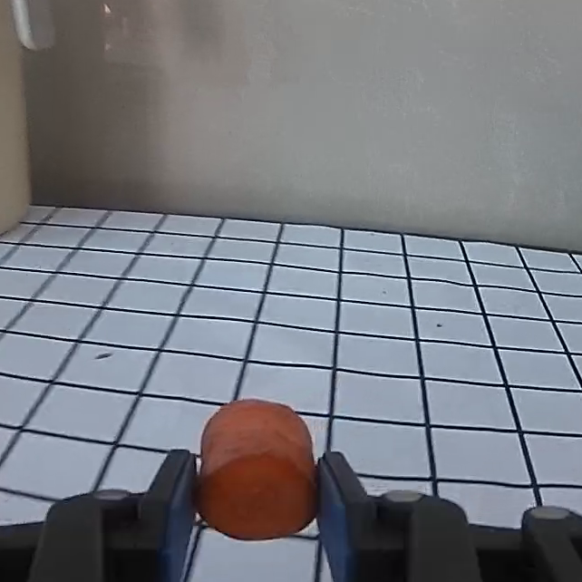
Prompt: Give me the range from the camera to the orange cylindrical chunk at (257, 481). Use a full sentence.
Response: The camera sees the orange cylindrical chunk at (257, 481) at a depth of 5.1 inches.

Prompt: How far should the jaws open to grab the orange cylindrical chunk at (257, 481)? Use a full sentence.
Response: The orange cylindrical chunk at (257, 481) measures 0.9 inches across.

